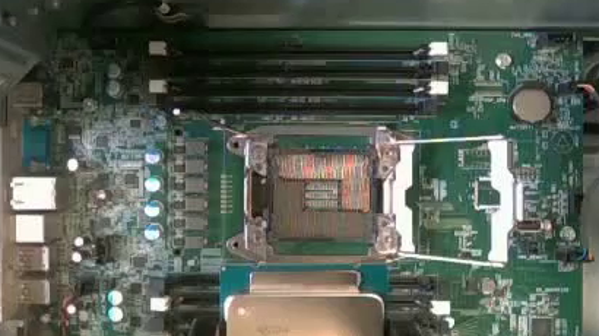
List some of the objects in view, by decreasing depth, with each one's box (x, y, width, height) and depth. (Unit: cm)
1. black RAM slot: [150, 60, 299, 23], 31.7 cm
2. black RAM slot: [169, 44, 262, 17], 31.7 cm
3. black RAM slot: [169, 85, 261, 16], 31.7 cm
4. black RAM slot: [165, 273, 54, 18], 31.6 cm
5. black RAM slot: [168, 285, 51, 14], 31.5 cm
6. black RAM slot: [168, 301, 51, 20], 31.5 cm
7. black RAM slot: [389, 273, 48, 21], 31.2 cm
8. metal CPU socket: [226, 126, 187, 138], 31.0 cm
9. black RAM slot: [161, 96, 277, 21], 30.0 cm

